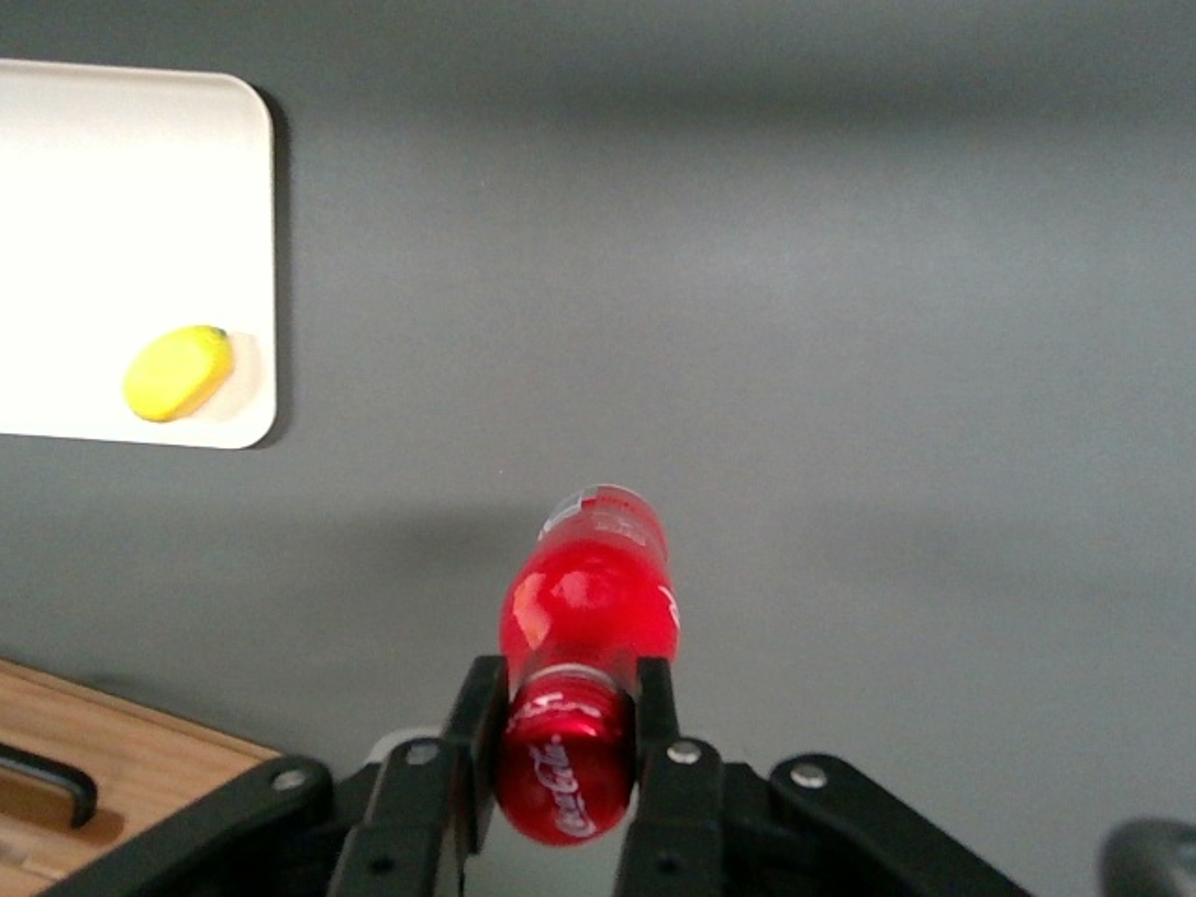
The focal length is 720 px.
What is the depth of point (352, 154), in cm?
51.1
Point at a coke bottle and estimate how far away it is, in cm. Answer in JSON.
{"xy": [587, 595], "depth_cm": 17.8}
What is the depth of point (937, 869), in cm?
8.1
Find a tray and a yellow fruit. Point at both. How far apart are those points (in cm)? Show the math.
Tray: at (94, 169), depth ≈ 51.5 cm
Yellow fruit: at (178, 370), depth ≈ 49.4 cm
Difference in the image plane ≈ 16.6 cm
Depth difference = 51.5 - 49.4 = 2.1 cm
Distance = √(difference in the image plane² + depth difference²) = √(16.6² + 2.1²) = 16.7 cm
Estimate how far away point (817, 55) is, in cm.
49.6
